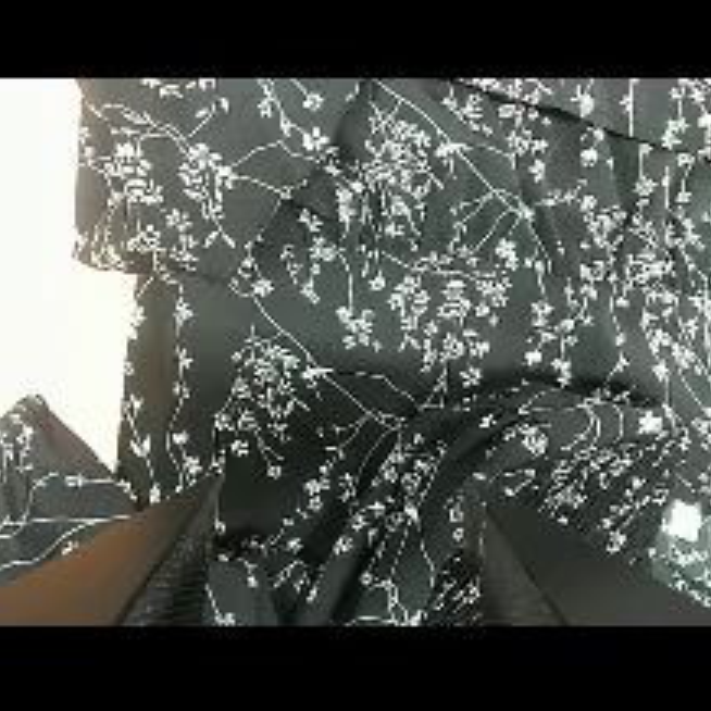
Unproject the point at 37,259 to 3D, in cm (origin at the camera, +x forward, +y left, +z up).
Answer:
(28.0, 11.5, 3.5)

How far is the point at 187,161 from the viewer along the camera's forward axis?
25.8 cm

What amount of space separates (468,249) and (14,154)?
0.589 feet

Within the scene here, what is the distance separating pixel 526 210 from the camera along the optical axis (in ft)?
1.11

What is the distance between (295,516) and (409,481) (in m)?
0.05

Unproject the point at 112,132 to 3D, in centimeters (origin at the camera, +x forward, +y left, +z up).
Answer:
(25.3, 7.9, 7.3)

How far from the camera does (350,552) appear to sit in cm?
30.0

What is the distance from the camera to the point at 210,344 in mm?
300

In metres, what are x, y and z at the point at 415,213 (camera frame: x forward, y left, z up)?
(0.321, -0.025, 0.058)

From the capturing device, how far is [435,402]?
1.104ft

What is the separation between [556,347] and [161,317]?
0.17 meters

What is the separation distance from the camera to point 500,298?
339 millimetres

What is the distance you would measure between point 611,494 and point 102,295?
0.22 meters

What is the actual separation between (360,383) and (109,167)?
0.13 metres

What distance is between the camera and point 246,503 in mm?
313

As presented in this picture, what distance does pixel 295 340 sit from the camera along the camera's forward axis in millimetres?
312

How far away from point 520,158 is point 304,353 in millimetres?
124

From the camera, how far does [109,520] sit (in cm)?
28.6
